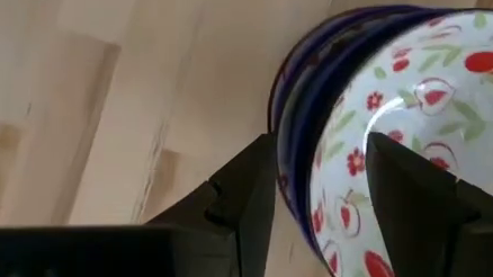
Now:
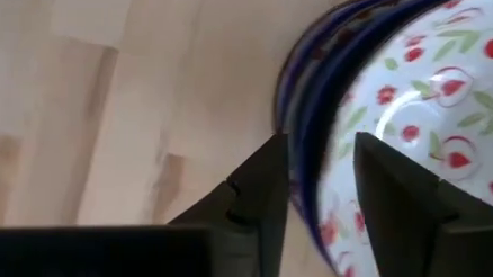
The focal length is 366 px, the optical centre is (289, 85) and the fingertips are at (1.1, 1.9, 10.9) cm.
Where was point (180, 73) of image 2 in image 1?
[179, 73]
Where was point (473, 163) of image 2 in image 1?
[451, 168]
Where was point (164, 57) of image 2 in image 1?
[165, 57]
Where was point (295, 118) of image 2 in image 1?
[289, 119]
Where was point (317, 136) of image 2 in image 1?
[309, 137]
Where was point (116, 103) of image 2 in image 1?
[116, 98]
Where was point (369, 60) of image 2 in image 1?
[360, 68]
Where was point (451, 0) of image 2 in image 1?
[435, 18]
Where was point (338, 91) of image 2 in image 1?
[330, 96]
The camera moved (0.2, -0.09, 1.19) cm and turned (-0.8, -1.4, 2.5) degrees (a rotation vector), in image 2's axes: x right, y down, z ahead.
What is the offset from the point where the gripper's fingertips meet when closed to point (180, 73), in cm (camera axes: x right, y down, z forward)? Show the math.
Same point in image 1: (179, 73)
Lens distortion: small
Corrected for the turn = (179, 73) rotated by (0.8, 1.4, -2.5) degrees = (188, 73)
Parallax in x = 188 - 180 = 8 px, too small to triangulate
Estimated depth ≈ 22.9 cm
Right of the camera = (x - centre x) × depth / focal length = (180 - 289) × 22.9 / 366 = -6.8 cm
Down from the camera = (y - centre y) × depth / focal length = (73 - 85) × 22.9 / 366 = -0.8 cm
From the fingertips = (right, down, depth) - fingertips = (-6.8, -0.8, 22.9) - (1.1, 1.9, 10.9) = (-7.9, -2.7, 12.0) cm
Between the fingers? no
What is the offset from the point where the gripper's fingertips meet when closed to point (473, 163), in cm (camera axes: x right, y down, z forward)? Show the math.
Same point in image 1: (451, 168)
Lens distortion: small
Corrected for the turn = (451, 168) rotated by (0.8, 1.4, -2.5) degrees = (465, 156)
Parallax in x = 465 - 473 = -8 px, too small to triangulate
Estimated depth ≈ 16.8 cm
Right of the camera = (x - centre x) × depth / focal length = (473 - 289) × 16.8 / 366 = 8.4 cm
Down from the camera = (y - centre y) × depth / focal length = (163 - 85) × 16.8 / 366 = 3.6 cm
From the fingertips = (right, down, depth) - fingertips = (8.4, 3.6, 16.8) - (1.1, 1.9, 10.9) = (7.3, 1.7, 5.9) cm
Between the fingers? no
